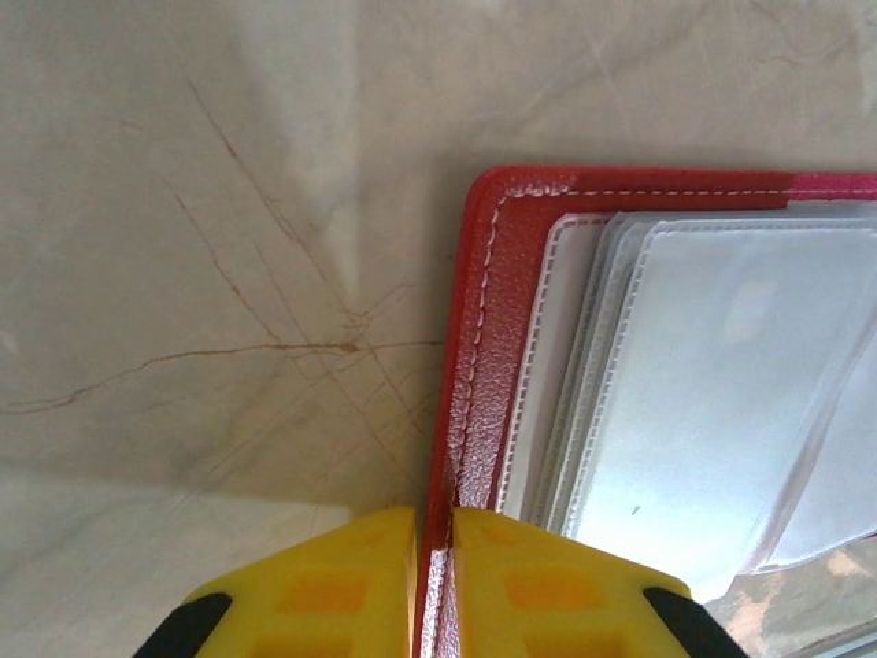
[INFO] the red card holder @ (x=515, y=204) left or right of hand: right
